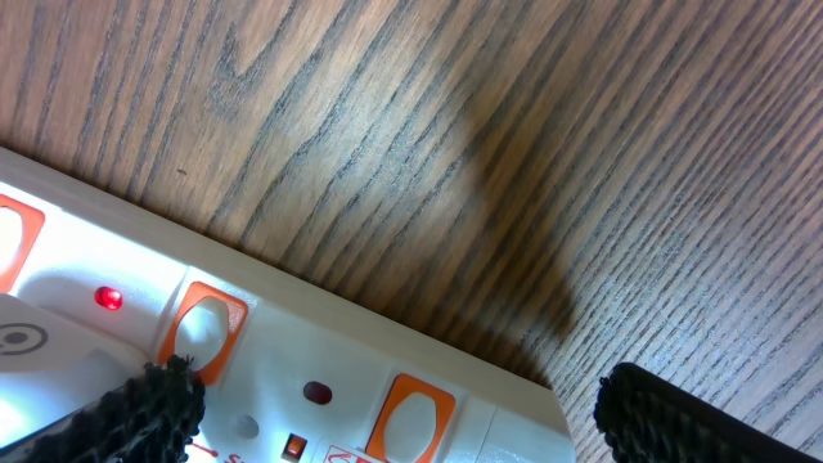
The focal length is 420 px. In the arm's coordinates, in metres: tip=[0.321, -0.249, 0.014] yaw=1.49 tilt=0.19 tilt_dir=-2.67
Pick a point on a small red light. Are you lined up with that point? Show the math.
Small red light: pixel (107, 295)
Where the gripper would land: (408, 373)
Offset right in the image ≈ -0.072 m
Offset up in the image ≈ 0.016 m
Image right, in the arm's axes = (cos(yaw), sin(yaw)) = (cos(1.49), sin(1.49)) = (0.081, 0.997)
Image up, in the arm's axes = (-sin(yaw), cos(yaw)) = (-0.997, 0.081)
Move = offset right · image right + offset up · image up = -0.072 · (0.081, 0.997) + 0.016 · (-0.997, 0.081) = (-0.022, -0.070) m
Goal = tip + move = (0.321, -0.249) + (-0.022, -0.070) = (0.299, -0.319) m
Length of the move = √((-0.022)² + (-0.070)²) = 0.073 m
Lined up (within 0.02 m)? 0.073 ≥ 0.02, so no
